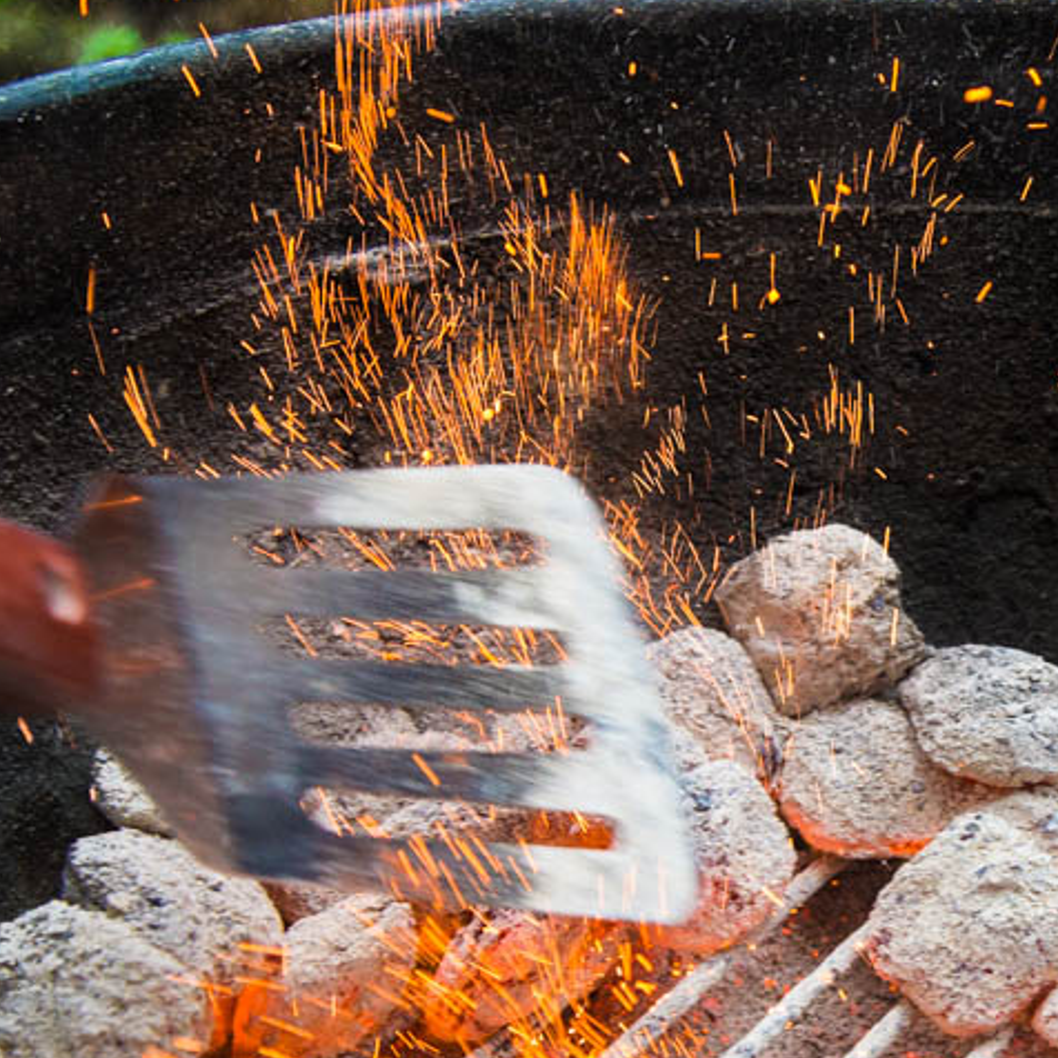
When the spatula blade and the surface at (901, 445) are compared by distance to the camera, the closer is the spatula blade.
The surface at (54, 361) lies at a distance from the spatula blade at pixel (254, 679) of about 14.0 cm.
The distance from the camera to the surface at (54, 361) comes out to 67.5 cm.
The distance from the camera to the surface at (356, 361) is 72.9 cm.
